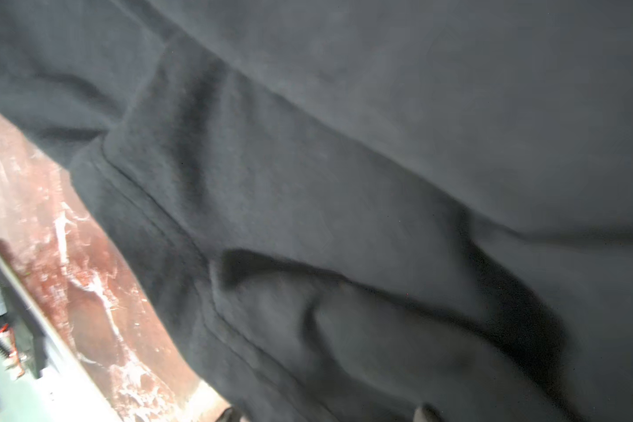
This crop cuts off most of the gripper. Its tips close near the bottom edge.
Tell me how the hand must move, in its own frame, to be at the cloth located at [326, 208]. right by 0.002 m, then up by 0.057 m, then forward by 0.025 m
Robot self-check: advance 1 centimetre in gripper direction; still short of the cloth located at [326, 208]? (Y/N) Y
